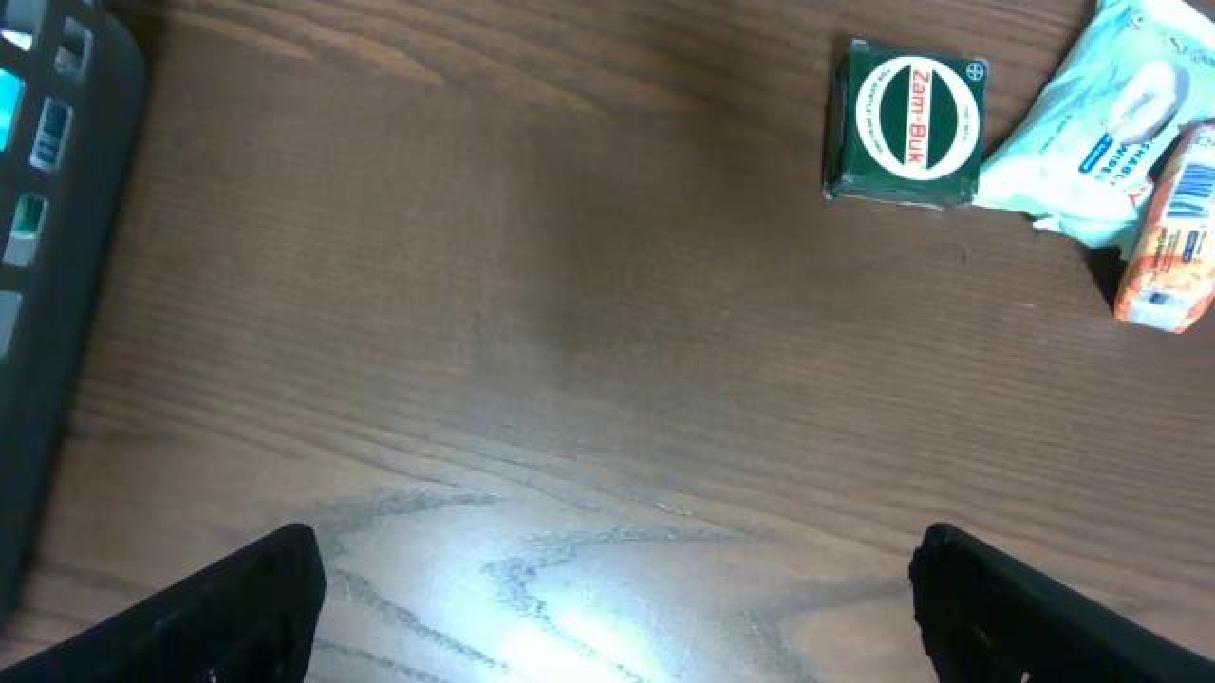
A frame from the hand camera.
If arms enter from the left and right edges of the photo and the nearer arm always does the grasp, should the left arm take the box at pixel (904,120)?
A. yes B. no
B

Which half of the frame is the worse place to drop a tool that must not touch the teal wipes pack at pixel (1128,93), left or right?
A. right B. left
A

